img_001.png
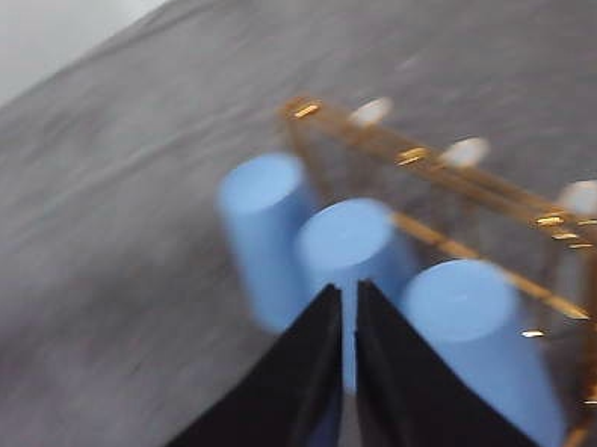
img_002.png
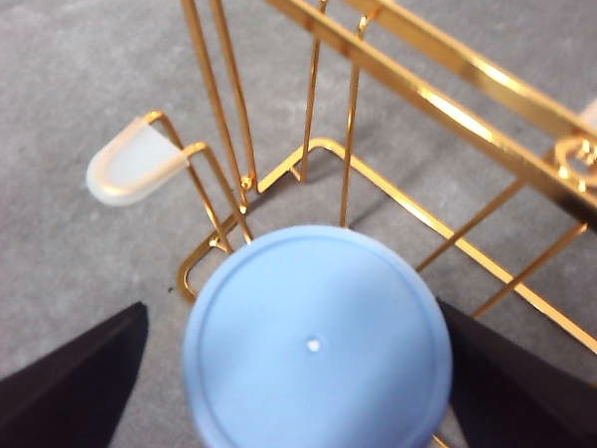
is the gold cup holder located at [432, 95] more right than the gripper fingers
Yes
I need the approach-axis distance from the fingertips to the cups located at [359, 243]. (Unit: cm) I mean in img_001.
24.1 centimetres
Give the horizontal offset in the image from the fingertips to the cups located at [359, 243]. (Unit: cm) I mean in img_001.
Right by 0.7 centimetres
